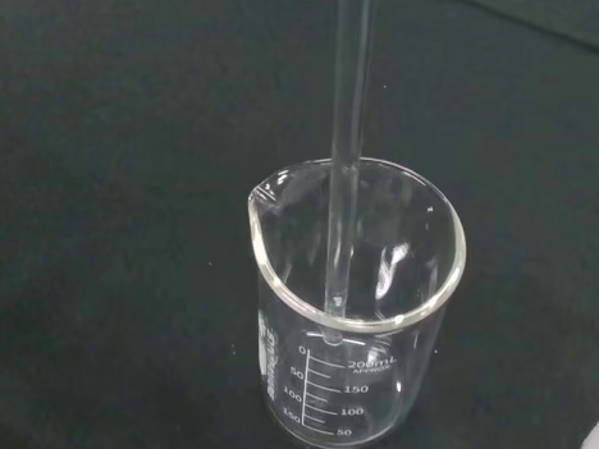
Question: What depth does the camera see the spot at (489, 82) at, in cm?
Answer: 44.0 cm

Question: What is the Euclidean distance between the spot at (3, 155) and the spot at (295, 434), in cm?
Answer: 20.6 cm

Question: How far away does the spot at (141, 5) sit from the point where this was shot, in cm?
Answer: 47.3 cm

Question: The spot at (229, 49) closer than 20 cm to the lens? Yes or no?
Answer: no

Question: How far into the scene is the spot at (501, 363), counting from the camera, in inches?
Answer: 12.9 in

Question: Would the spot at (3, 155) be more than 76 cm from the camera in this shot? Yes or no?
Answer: no

